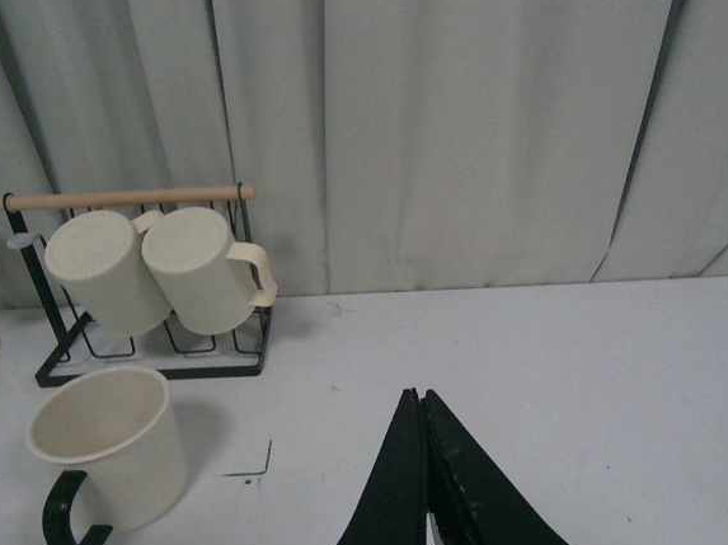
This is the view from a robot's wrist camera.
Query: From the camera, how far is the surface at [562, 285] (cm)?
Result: around 66.4 centimetres
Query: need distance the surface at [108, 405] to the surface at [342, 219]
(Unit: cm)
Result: around 30.2 centimetres
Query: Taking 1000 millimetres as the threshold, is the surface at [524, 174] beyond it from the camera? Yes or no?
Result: no
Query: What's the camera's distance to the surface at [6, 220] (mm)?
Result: around 548 millimetres
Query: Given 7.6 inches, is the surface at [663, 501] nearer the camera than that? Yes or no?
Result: no
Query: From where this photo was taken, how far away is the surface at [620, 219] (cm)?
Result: around 59.2 centimetres
